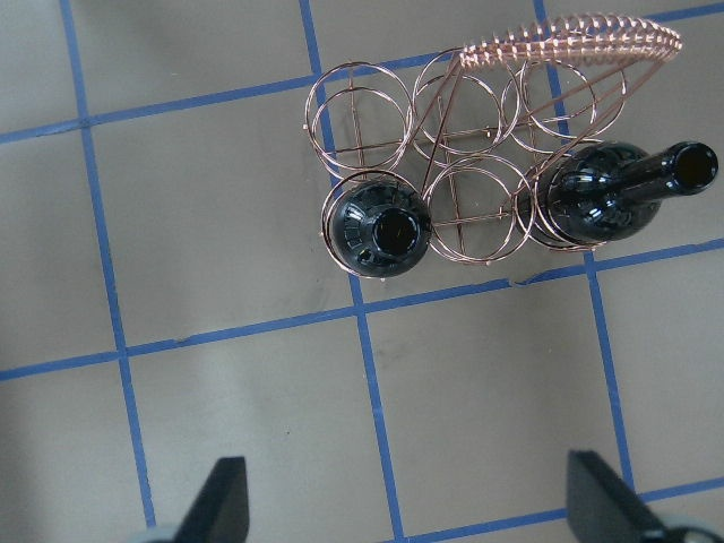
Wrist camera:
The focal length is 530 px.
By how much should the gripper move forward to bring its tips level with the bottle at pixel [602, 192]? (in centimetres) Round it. 21
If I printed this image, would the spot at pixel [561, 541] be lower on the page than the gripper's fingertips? yes
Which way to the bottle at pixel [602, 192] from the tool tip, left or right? right
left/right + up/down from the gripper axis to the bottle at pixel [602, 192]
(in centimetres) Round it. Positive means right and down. 15, -9
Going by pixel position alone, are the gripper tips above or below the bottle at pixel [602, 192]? below
